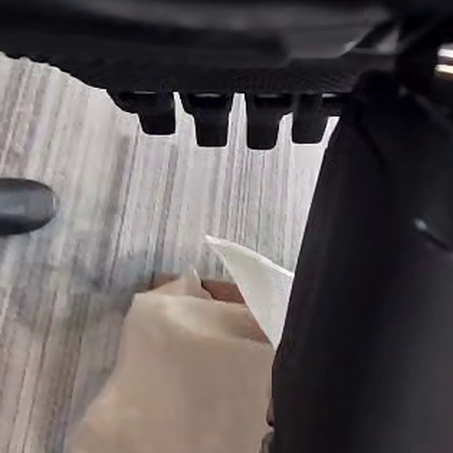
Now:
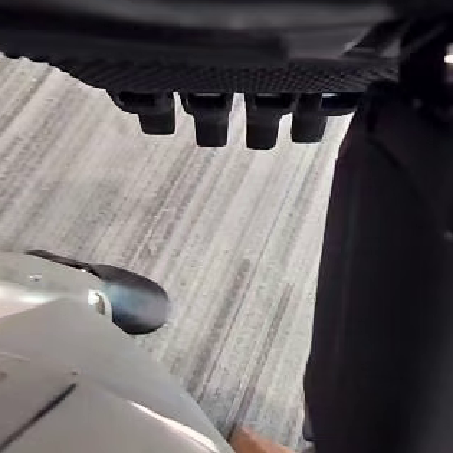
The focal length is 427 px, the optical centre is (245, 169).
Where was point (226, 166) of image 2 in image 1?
hidden
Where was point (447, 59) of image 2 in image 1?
moved
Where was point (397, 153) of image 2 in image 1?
on the gripper
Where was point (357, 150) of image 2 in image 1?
on the gripper
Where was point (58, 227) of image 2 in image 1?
out of view
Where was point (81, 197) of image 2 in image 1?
out of view
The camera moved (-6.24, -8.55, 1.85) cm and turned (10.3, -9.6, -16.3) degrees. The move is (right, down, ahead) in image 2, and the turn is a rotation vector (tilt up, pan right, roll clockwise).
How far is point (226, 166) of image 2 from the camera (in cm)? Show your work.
Match in image 1: hidden, so can't triangulate
Estimated depth ≈ 64.7 cm
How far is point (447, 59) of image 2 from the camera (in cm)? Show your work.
Match in image 1: it moved, so can't triangulate
Estimated depth ≈ 5.2 cm
